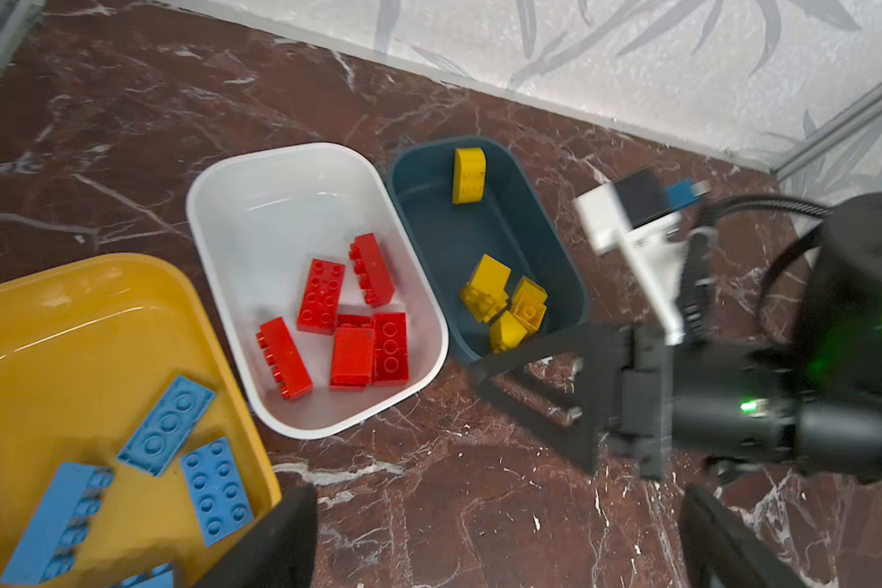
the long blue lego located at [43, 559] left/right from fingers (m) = left: 0.282
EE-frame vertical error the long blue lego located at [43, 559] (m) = down: 0.185
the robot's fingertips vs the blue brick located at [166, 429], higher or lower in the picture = lower
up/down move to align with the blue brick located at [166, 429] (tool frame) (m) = down: 0.167
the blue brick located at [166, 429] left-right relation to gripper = left
